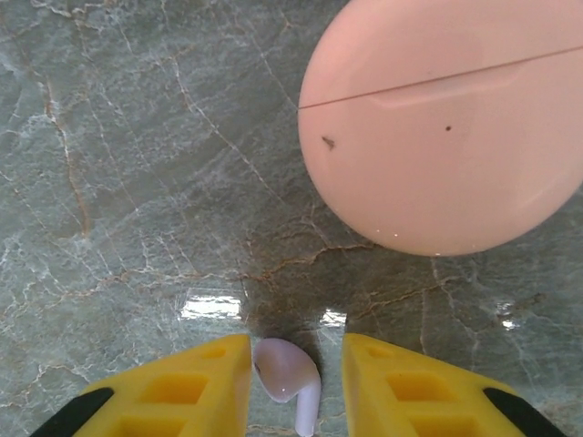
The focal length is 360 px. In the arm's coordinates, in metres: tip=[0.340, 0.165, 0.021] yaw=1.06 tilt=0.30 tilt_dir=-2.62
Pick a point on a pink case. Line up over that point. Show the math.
Pink case: pixel (446, 127)
Where the gripper would land: (298, 345)
Error right in the image: about 0.028 m
Error up in the image: about 0.058 m
Image right, in the arm's axes = (cos(yaw), sin(yaw)) = (cos(1.06), sin(1.06)) = (0.489, 0.872)
Image up, in the arm's axes = (-sin(yaw), cos(yaw)) = (-0.872, 0.489)
Move = error right * image right + error up * image up = 0.028 * (0.489, 0.872) + 0.058 * (-0.872, 0.489) = (-0.037, 0.053) m
Target = tip + move = (0.340, 0.165) + (-0.037, 0.053) = (0.303, 0.218) m
Distance to move = sqrt((-0.037)^2 + 0.053^2) = 0.065 m
Lined up already (within 0.02 m)? 0.065 >= 0.02, so no
